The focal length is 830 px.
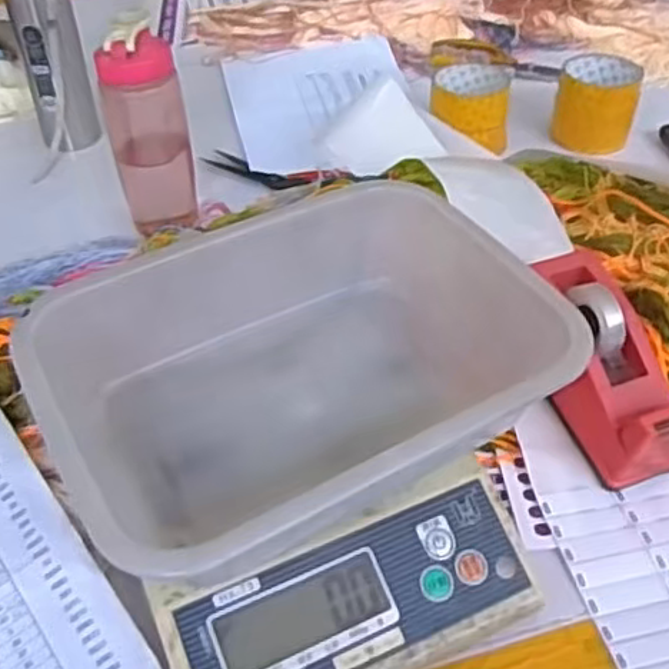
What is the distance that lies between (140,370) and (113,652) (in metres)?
0.159

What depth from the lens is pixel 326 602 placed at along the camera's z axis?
45.4 centimetres

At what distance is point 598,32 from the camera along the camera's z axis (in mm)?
1060

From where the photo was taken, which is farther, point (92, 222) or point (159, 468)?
point (92, 222)

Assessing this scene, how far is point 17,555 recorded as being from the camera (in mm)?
485

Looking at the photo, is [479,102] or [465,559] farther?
[479,102]

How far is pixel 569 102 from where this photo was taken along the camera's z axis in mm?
860

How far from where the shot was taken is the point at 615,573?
504 mm

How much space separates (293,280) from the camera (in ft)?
1.794

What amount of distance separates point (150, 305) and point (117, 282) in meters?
0.026

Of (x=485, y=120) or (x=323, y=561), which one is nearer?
(x=323, y=561)

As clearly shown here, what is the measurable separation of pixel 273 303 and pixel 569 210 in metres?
0.272

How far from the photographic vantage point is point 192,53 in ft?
3.489

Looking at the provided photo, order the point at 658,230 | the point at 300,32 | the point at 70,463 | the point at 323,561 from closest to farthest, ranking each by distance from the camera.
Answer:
the point at 70,463 → the point at 323,561 → the point at 658,230 → the point at 300,32

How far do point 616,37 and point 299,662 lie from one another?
2.951ft

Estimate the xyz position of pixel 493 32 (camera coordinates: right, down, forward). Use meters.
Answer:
(0.211, -0.400, 1.078)

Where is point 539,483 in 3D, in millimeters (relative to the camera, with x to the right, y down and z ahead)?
(133, 97, 544)

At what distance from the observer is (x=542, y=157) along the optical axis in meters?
0.721

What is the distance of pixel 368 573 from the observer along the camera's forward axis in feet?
1.515

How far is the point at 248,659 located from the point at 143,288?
213mm

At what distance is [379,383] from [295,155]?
0.413 m

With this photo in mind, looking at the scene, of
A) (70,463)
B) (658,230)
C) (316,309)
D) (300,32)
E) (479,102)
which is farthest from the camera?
(300,32)

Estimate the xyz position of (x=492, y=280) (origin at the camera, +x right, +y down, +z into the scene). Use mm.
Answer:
(98, -33, 511)
